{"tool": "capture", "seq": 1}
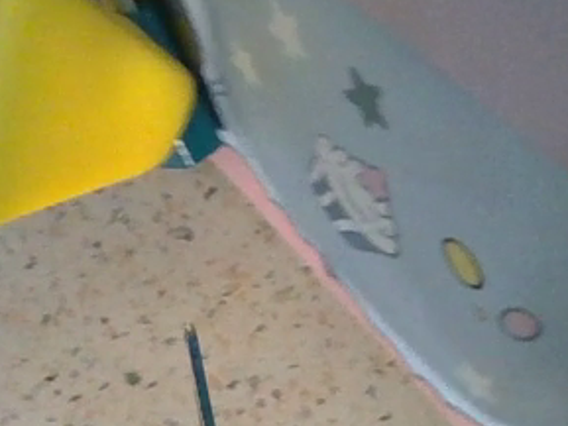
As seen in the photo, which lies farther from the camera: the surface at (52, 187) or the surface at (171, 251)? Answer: the surface at (171, 251)
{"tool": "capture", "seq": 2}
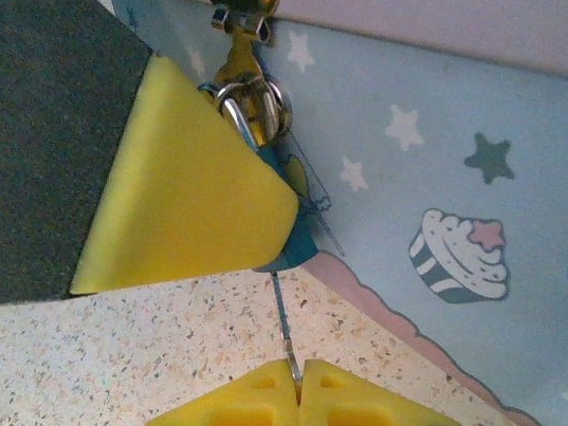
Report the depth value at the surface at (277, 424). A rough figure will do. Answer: 6 centimetres
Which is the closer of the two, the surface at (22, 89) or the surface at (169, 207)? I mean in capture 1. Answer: the surface at (22, 89)
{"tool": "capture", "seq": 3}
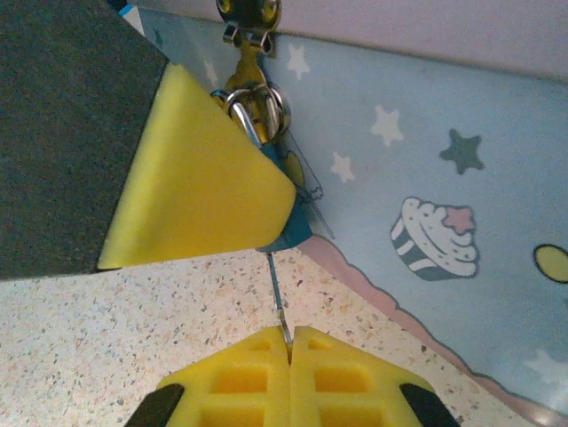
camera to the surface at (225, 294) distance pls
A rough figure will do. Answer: 18 centimetres
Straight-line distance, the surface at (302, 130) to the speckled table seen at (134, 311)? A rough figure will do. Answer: 16 centimetres
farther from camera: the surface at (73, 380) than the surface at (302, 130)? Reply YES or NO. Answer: YES
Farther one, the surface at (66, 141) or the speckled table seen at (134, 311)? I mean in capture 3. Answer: the speckled table seen at (134, 311)
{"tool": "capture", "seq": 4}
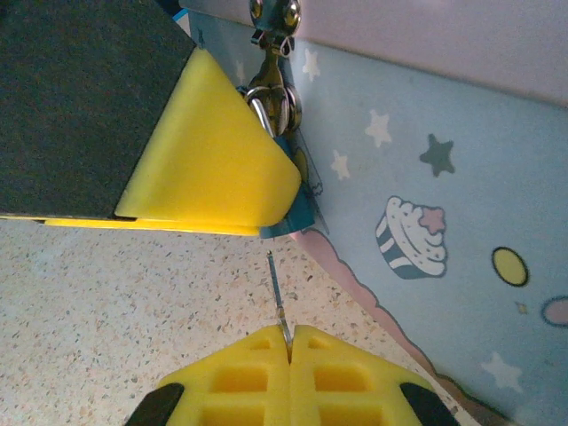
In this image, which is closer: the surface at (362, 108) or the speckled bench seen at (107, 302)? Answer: the surface at (362, 108)
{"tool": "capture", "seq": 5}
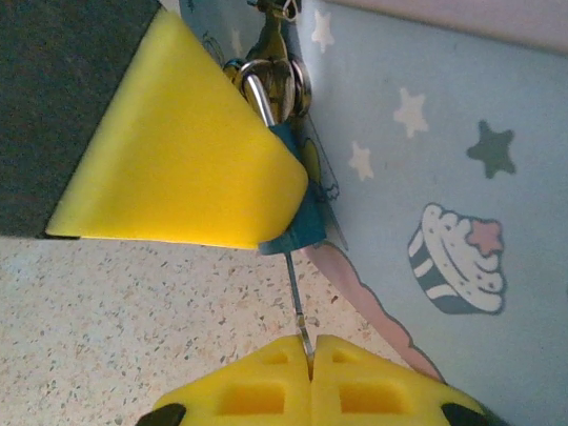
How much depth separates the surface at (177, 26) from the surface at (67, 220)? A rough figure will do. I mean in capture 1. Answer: 9 centimetres
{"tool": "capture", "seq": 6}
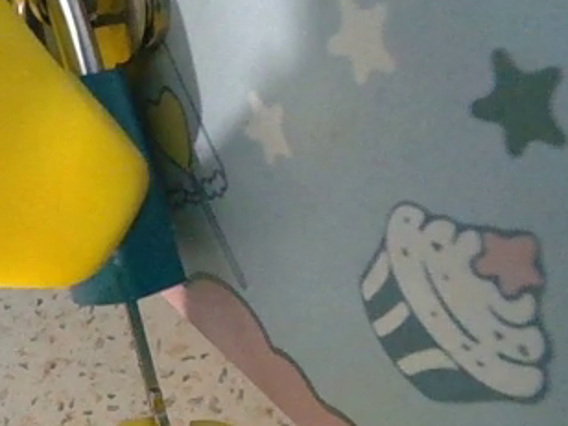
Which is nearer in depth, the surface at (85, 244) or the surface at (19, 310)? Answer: the surface at (85, 244)
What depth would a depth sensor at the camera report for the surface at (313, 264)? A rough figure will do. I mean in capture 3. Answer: 17 centimetres
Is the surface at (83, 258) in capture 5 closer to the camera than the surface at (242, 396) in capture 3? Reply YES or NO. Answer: NO
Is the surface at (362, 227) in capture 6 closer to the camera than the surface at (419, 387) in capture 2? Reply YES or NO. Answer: YES
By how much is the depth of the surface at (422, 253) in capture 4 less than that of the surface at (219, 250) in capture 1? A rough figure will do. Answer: 12 centimetres
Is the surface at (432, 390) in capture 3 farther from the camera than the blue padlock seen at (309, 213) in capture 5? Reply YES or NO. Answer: NO
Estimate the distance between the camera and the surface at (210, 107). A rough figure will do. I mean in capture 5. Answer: 6 centimetres
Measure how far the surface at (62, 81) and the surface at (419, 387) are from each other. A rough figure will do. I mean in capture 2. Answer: 13 centimetres
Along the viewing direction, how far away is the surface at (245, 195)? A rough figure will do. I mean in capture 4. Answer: 8 centimetres
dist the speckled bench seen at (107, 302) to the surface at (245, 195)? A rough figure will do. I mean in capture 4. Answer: 19 centimetres
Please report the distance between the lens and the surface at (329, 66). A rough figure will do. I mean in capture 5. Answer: 7 centimetres
